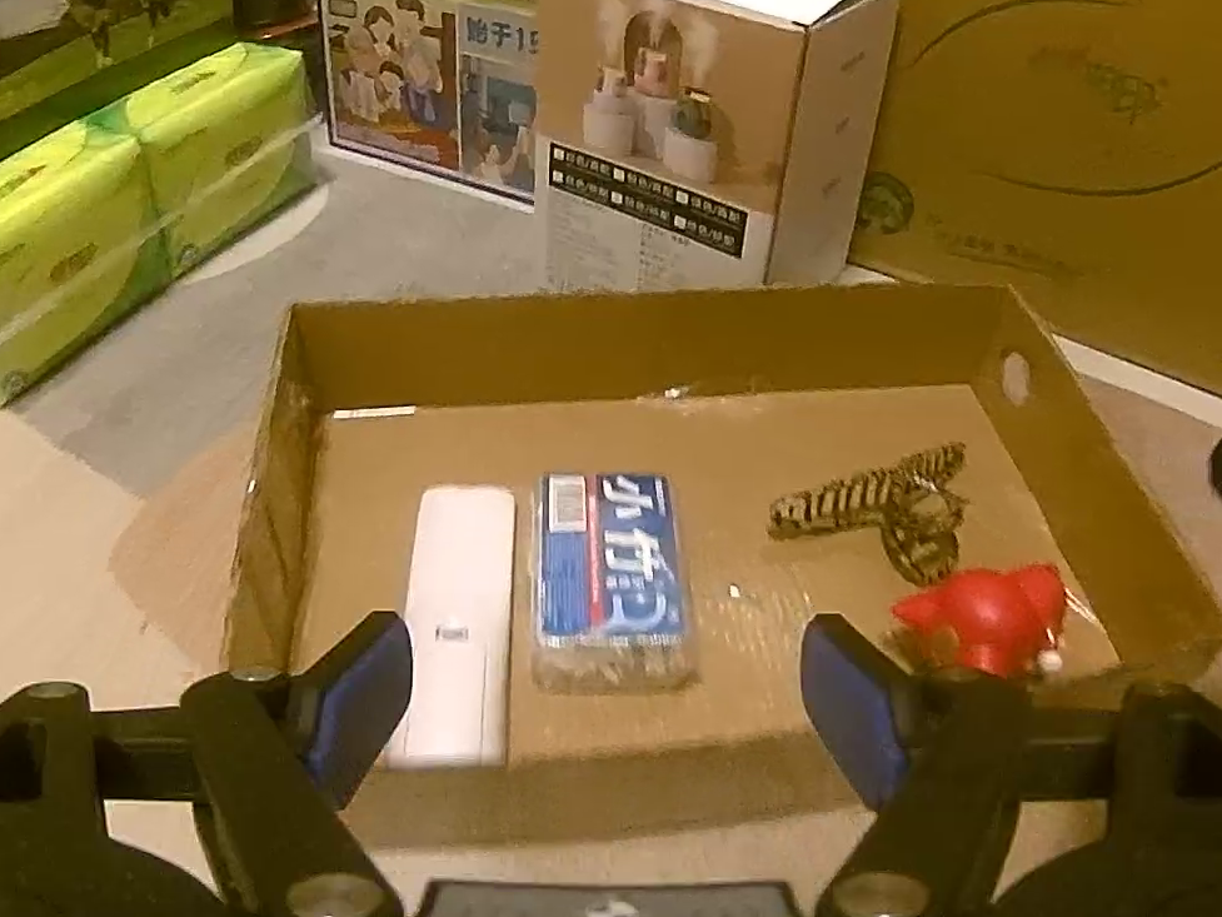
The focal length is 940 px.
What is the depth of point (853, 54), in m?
0.403
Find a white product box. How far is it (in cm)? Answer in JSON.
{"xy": [711, 113], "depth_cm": 38.4}
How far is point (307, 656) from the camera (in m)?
0.319
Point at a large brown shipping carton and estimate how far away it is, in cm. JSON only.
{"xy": [1161, 75], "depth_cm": 39.0}
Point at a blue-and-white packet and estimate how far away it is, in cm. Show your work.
Pixel: (617, 569)
Edge pixels: (534, 582), (682, 579)
Size in the image = √((682 − 534)² + (582 − 579)²) = 148 px
True size ≈ 5.1 cm
Depth = focal length × true size / size in the image = 940 × 5.1 / 148 = 32.4 cm
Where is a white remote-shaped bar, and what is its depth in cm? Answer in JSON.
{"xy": [454, 613], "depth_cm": 32.4}
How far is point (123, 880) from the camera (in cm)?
5.6
